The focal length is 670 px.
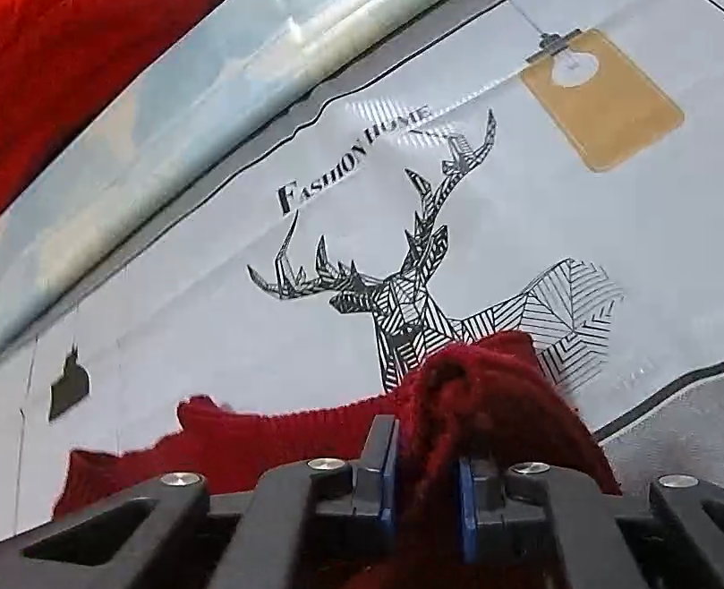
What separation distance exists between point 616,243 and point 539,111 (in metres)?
0.111

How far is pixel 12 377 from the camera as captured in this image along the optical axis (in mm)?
584

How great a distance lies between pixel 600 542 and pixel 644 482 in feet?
0.593

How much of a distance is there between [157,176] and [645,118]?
0.416m

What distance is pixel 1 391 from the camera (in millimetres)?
583

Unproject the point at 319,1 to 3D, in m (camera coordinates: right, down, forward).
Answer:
(-0.044, -0.277, 0.594)

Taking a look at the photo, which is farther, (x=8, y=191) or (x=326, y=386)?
(x=8, y=191)

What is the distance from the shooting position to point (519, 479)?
0.101 meters

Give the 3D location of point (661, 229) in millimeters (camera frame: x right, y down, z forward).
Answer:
(136, -30, 284)

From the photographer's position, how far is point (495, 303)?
0.318 meters

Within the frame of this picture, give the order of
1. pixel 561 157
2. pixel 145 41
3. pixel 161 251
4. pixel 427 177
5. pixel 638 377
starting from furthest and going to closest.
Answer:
pixel 145 41 → pixel 161 251 → pixel 427 177 → pixel 561 157 → pixel 638 377

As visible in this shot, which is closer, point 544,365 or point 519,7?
point 544,365

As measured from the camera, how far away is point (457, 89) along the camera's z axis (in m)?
0.420

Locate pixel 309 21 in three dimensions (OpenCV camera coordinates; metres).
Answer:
(-0.052, -0.249, 0.578)

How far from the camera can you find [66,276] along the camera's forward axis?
597 millimetres

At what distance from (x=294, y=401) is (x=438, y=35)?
11.20 inches

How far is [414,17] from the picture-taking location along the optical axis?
0.498m

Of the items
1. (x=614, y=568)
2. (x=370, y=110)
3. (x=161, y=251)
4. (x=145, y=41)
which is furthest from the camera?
(x=145, y=41)

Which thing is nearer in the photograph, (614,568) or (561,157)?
(614,568)

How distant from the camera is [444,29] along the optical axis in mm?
466

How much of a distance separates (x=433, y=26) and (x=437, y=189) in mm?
173

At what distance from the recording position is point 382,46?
50.0 centimetres

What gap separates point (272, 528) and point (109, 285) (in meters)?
0.515
